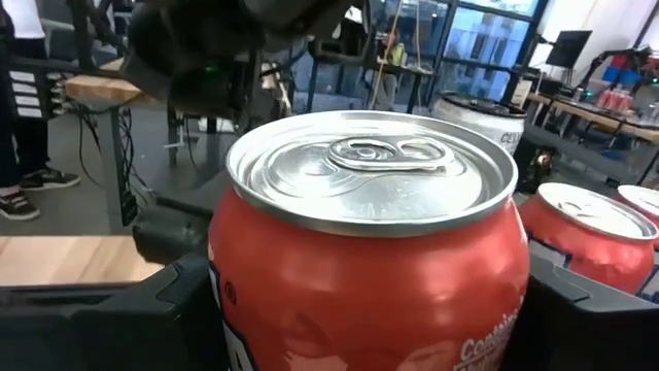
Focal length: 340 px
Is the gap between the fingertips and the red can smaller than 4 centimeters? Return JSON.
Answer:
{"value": false}
